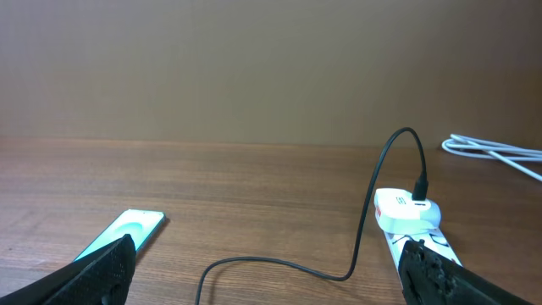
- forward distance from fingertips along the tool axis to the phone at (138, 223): 23.2 centimeters
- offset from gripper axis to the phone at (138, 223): 18.3 centimeters to the left and 17.8 centimeters down
